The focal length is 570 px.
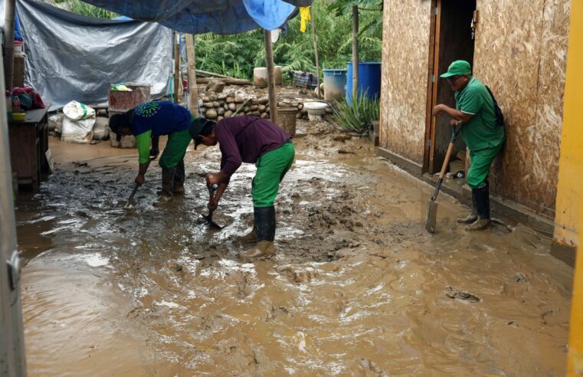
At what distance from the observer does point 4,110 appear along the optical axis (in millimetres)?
1424

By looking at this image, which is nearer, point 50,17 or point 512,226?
point 512,226

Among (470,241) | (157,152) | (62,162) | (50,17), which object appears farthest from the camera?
(50,17)

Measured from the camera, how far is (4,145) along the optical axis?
1.43 m

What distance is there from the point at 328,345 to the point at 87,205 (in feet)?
14.2

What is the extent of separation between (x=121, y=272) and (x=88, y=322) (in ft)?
3.28

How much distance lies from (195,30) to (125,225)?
4.36 m

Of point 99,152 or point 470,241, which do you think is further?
point 99,152

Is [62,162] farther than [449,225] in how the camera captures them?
Yes

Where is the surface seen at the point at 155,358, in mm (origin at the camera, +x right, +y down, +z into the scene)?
(-774, 973, 3240)

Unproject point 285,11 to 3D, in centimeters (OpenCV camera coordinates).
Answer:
(-8, -233, 748)

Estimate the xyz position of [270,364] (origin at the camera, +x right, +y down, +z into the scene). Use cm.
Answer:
(-12, 99, 320)

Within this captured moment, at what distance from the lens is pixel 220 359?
3250 millimetres

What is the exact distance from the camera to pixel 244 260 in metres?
4.94

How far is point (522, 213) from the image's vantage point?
18.1 feet

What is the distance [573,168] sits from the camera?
4141mm

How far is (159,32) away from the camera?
1309cm

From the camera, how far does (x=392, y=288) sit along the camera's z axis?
14.1 feet

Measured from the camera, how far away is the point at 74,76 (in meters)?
12.4

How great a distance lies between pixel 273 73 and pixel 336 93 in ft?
16.9

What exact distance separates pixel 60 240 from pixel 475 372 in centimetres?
399

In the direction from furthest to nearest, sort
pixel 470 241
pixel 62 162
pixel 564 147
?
pixel 62 162
pixel 470 241
pixel 564 147

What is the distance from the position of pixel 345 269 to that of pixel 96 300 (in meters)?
1.95
